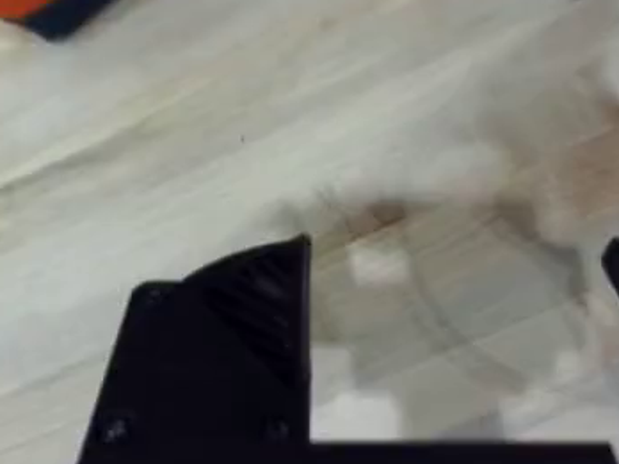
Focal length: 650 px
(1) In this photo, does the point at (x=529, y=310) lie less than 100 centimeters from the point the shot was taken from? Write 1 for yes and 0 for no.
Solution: 1
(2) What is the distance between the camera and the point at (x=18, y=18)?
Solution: approximately 44.2 centimeters
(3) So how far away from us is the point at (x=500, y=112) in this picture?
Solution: approximately 43.7 centimeters
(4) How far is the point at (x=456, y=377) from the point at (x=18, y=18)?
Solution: approximately 38.4 centimeters
